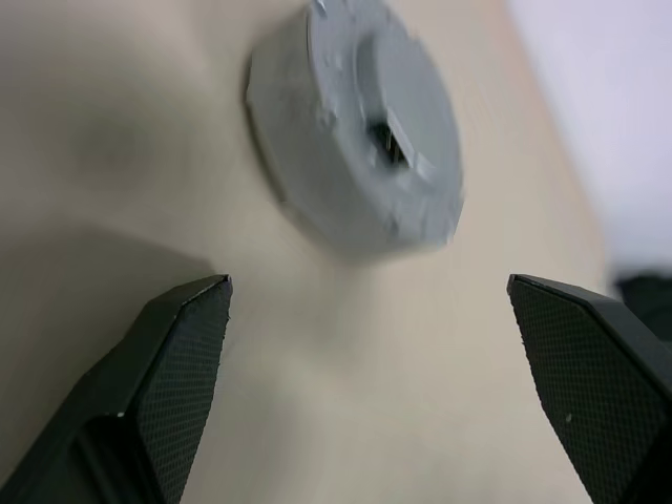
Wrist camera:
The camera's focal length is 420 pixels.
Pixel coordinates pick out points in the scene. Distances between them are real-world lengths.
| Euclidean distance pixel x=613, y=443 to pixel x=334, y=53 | 10 centimetres |
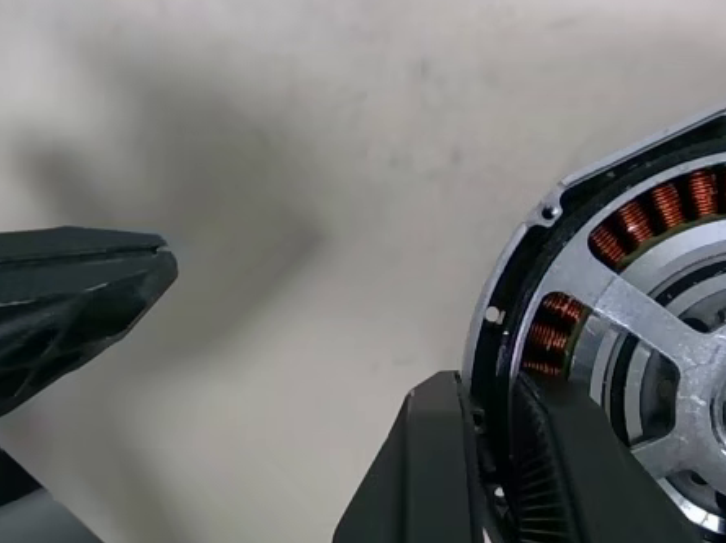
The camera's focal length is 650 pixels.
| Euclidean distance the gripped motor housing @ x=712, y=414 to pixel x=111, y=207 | 16 centimetres |
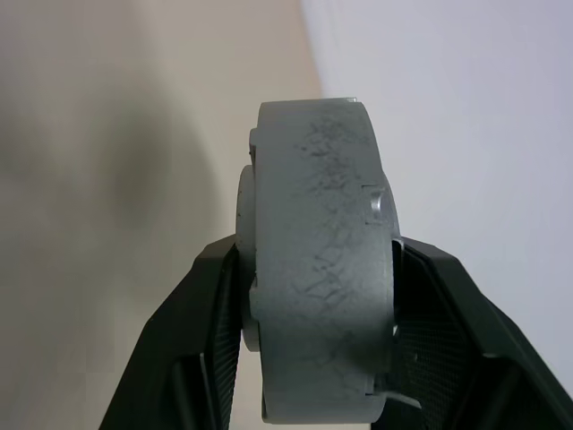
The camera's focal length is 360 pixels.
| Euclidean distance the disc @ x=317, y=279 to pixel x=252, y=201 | 3 centimetres |
